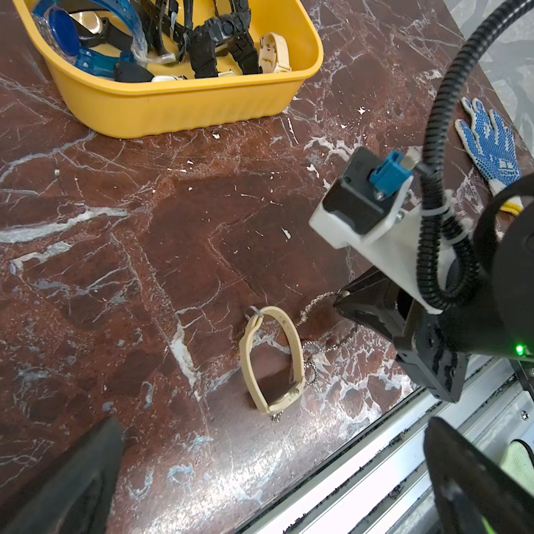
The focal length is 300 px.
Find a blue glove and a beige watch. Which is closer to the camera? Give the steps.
Blue glove: at (488, 141), depth ≈ 51.0 cm
Beige watch: at (269, 408), depth ≈ 20.9 cm
Depths: 20.9 < 51.0
Closer: beige watch
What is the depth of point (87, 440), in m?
0.08
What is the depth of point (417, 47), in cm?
52.7
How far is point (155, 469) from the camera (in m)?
0.19
